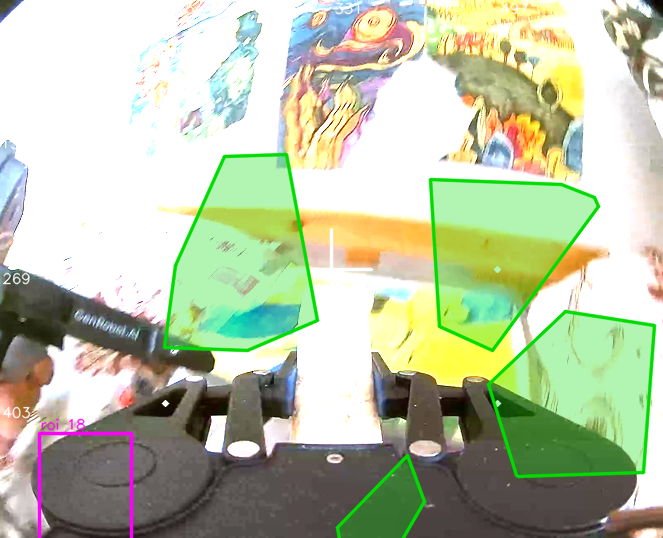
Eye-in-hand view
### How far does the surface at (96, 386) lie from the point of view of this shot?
26.9 cm

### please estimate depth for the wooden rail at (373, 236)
44.8 cm

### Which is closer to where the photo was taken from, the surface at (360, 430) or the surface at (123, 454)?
the surface at (123, 454)

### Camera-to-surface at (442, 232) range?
40.6 cm

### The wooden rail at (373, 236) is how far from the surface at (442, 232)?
10.1 cm

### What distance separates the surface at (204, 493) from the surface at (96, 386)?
35.5 cm

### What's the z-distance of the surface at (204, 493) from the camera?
4.1 cm

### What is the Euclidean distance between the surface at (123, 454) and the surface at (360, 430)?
7.5 cm

